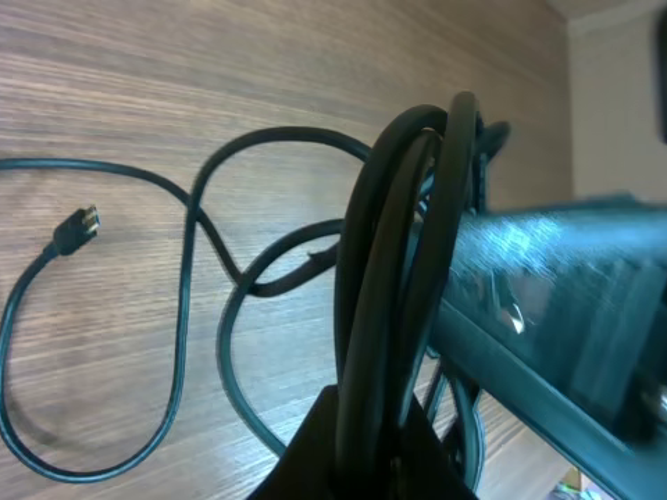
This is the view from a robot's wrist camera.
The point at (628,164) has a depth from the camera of 69.4 centimeters.
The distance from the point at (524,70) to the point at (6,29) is 60.5 centimeters.
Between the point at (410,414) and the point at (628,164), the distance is 79.2 centimeters.
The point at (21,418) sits 24.8 centimeters from the camera.
